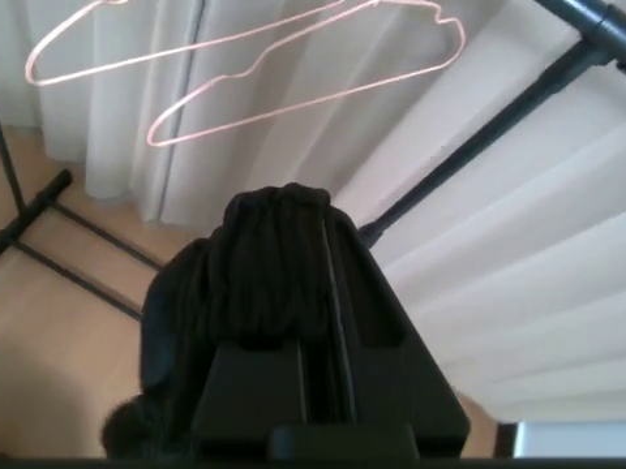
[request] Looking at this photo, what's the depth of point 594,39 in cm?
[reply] 33.4cm
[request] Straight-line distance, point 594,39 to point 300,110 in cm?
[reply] 57.2cm
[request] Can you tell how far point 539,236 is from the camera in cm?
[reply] 85.9cm
